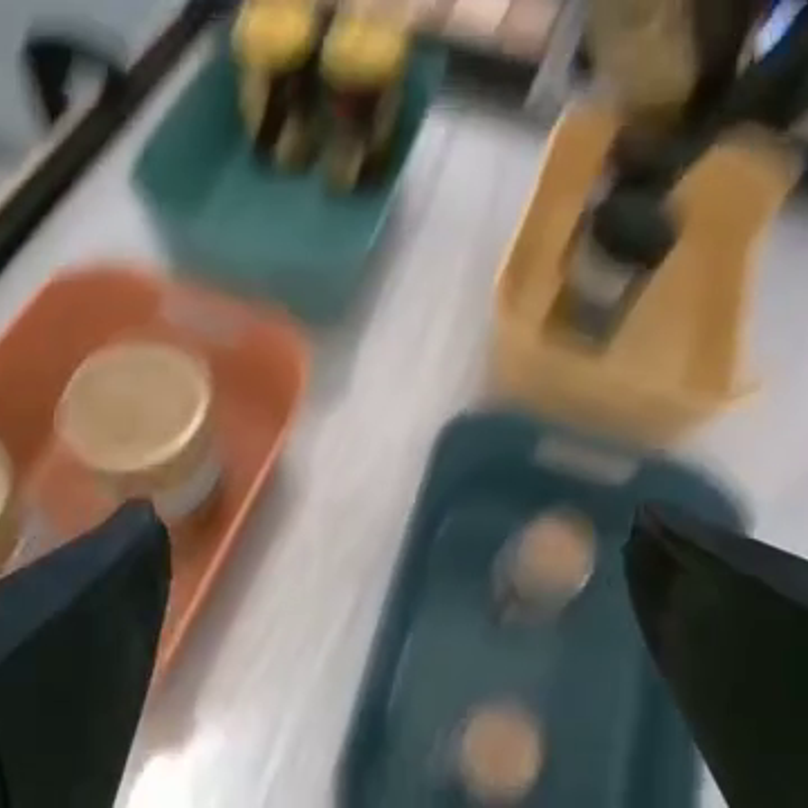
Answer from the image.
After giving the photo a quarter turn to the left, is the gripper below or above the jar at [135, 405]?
above

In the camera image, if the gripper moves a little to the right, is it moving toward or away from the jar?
away from

